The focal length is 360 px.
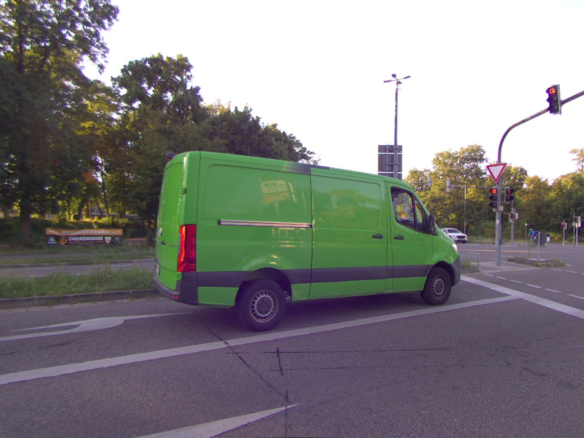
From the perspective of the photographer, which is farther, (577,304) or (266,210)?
(577,304)

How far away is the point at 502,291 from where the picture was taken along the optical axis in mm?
7884

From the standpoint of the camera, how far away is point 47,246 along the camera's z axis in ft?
65.1

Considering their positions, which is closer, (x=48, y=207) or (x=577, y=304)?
(x=577, y=304)

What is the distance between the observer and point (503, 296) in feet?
23.8

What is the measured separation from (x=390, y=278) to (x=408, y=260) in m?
0.52

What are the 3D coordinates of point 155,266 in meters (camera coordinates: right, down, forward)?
(-2.03, 0.69, 5.42)

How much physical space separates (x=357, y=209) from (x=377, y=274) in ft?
3.63

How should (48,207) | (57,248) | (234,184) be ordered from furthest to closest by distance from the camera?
(48,207) > (57,248) > (234,184)

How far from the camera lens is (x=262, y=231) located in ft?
16.2

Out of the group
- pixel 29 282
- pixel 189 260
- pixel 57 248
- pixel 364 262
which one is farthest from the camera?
pixel 57 248

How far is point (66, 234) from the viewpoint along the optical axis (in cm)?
2164

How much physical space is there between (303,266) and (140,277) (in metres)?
3.85

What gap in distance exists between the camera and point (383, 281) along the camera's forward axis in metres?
6.08

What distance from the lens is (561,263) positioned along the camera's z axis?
560 inches

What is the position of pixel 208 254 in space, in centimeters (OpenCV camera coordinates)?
(-105, 44, 456)

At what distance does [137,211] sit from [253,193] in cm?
2209

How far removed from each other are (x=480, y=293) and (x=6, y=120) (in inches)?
809

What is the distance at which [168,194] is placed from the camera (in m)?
4.84

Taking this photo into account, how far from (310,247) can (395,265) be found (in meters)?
1.78

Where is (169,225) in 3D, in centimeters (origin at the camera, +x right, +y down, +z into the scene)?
(-155, 7, 460)

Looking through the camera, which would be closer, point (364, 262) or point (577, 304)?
point (364, 262)

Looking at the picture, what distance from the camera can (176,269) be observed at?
449 centimetres
